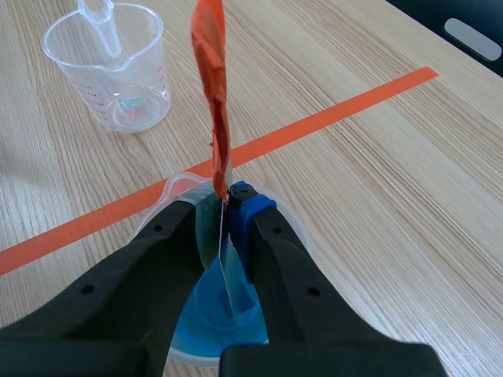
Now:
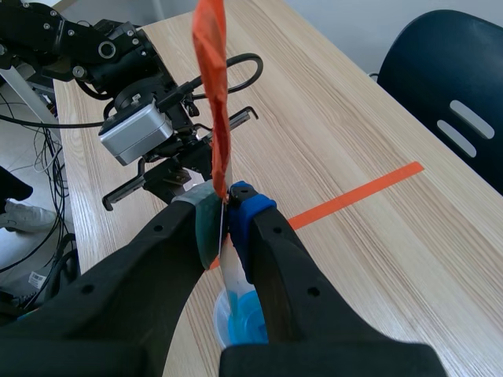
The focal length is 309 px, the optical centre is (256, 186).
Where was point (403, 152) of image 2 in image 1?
[408, 57]
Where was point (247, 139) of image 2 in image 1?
hidden
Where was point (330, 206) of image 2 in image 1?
[319, 119]
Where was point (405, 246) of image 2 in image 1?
[430, 166]
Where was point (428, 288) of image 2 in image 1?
[471, 220]
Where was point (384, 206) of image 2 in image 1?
[393, 118]
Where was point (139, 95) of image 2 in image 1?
out of view
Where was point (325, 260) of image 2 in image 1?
[319, 189]
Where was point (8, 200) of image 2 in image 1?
out of view
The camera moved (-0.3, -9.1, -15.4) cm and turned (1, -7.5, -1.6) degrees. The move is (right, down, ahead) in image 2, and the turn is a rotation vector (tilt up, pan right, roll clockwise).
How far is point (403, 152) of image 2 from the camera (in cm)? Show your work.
Same point in image 1: (408, 57)
Lens distortion: small
Without the rotation = (408, 57) rotated by (-1, 7.5, 1.6) degrees = (464, 59)
Disparity in y = 59 − 152 = -93 px
Pixels from centre = 59 − 186 = -127 px
Depth = (focal length × move down − pixels from centre × move ahead) / disparity = (309 × (-9.1) − (-127) × (-15.4)) / (-93) = (-2811.9 − 1955.8) / (-93) = -4767.7 / (-93) = 51.3 cm
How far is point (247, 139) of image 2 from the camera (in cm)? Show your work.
Same point in image 1: hidden, so can't triangulate
Depth by eye ≈ 54.9 cm
